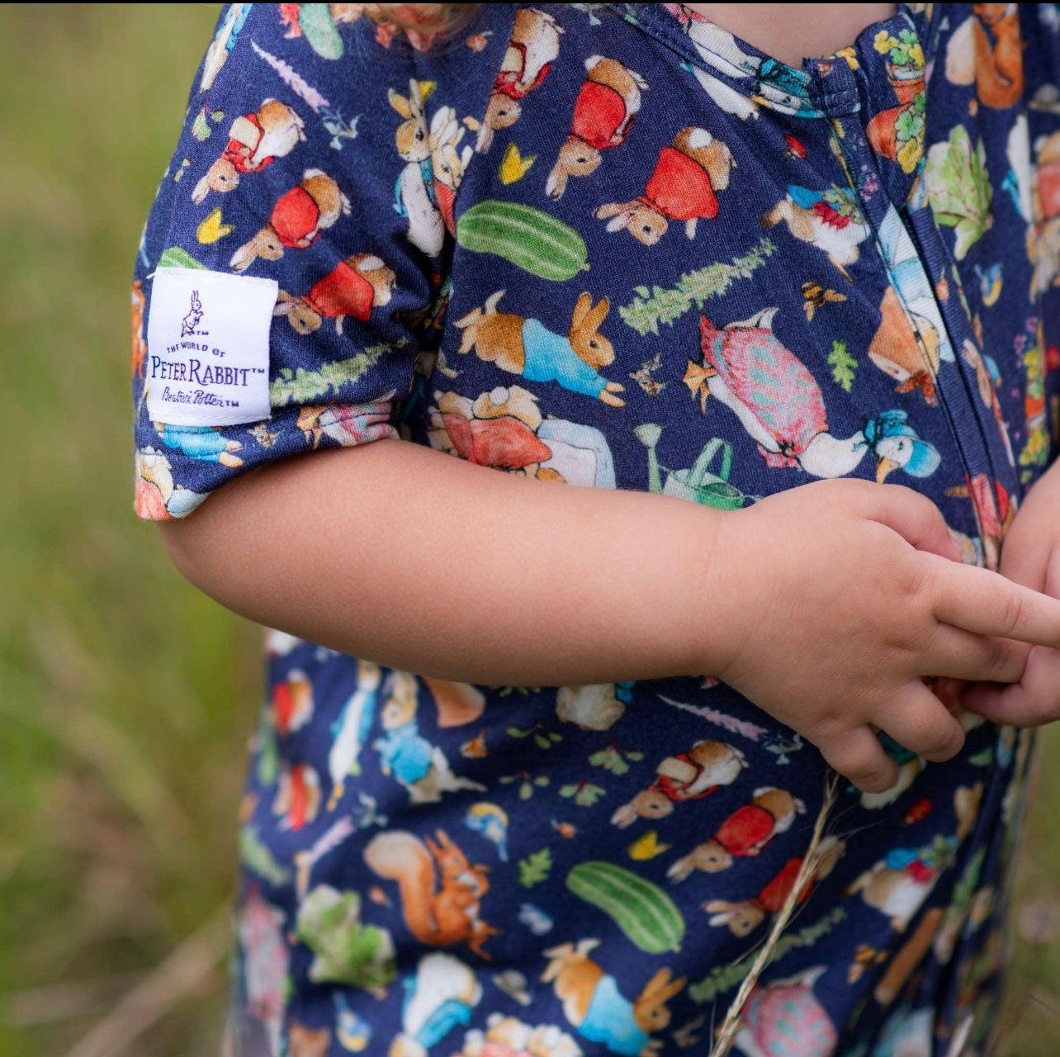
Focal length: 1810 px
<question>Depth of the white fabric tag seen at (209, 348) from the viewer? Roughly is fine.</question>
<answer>40 centimetres</answer>
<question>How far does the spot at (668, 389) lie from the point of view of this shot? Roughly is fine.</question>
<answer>43 centimetres</answer>
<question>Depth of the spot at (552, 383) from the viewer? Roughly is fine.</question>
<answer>43 centimetres</answer>
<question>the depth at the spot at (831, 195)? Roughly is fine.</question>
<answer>43 centimetres</answer>
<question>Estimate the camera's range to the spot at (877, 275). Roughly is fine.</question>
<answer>44 centimetres</answer>
